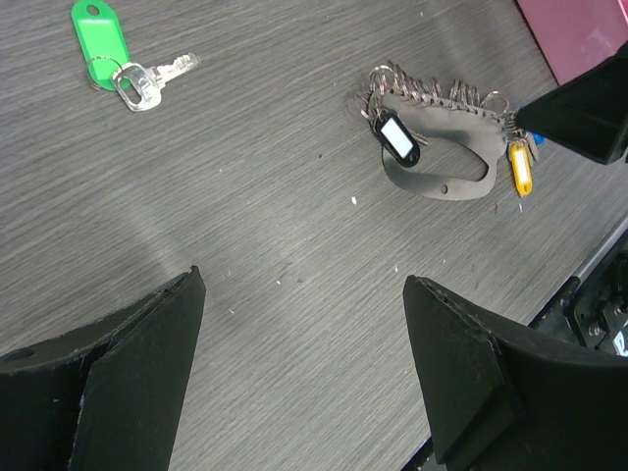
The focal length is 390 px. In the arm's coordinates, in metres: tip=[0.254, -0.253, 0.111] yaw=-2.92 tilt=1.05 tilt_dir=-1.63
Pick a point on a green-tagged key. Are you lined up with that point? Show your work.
Green-tagged key: pixel (94, 19)
Where the gripper would land if it went straight down: (238, 282)
Error right in the image ≈ -0.084 m
Error up in the image ≈ 0.141 m
Image right, in the arm's axes = (cos(yaw), sin(yaw)) = (cos(-2.92), sin(-2.92)) = (-0.976, -0.220)
Image up, in the arm's axes = (-sin(yaw), cos(yaw)) = (0.220, -0.976)
Move = error right * image right + error up * image up = -0.084 * (-0.976, -0.220) + 0.141 * (0.220, -0.976) = (0.113, -0.119) m
New position = tip + move = (0.254, -0.253) + (0.113, -0.119) = (0.367, -0.372) m
Distance to move = sqrt(0.113^2 + (-0.119)^2) = 0.164 m
Lined up (within 0.02 m)? 0.164 >= 0.02, so no
